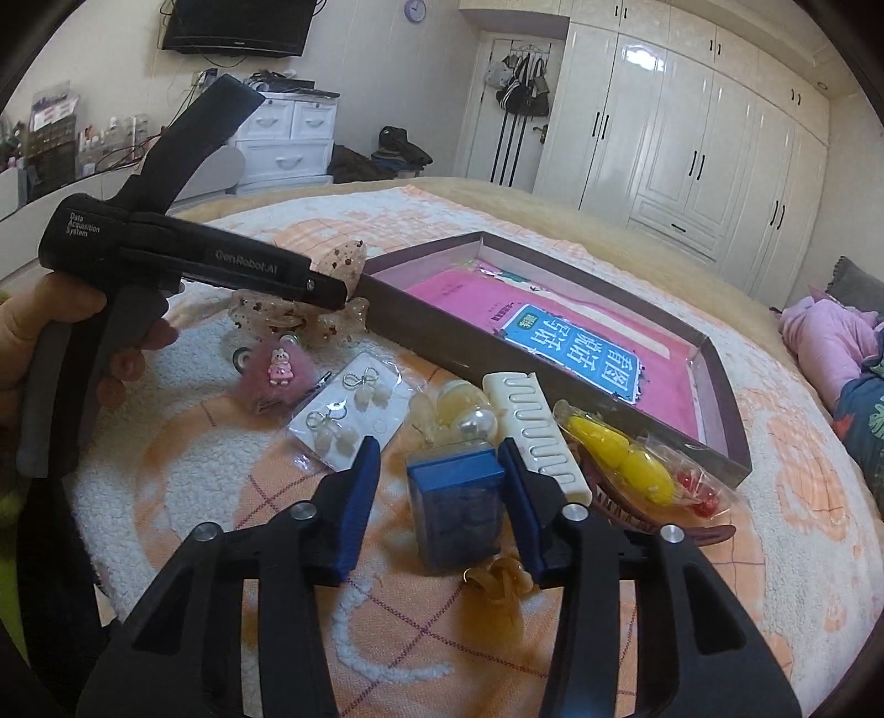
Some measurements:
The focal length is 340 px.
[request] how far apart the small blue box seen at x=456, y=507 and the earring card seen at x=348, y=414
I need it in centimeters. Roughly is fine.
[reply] 7cm
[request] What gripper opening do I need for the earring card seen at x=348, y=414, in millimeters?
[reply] 41mm
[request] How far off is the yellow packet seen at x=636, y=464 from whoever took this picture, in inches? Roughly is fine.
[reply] 5in
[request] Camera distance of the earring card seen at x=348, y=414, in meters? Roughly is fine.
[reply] 0.15m
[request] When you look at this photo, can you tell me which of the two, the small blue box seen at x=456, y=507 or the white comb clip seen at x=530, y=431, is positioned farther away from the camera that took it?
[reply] The white comb clip
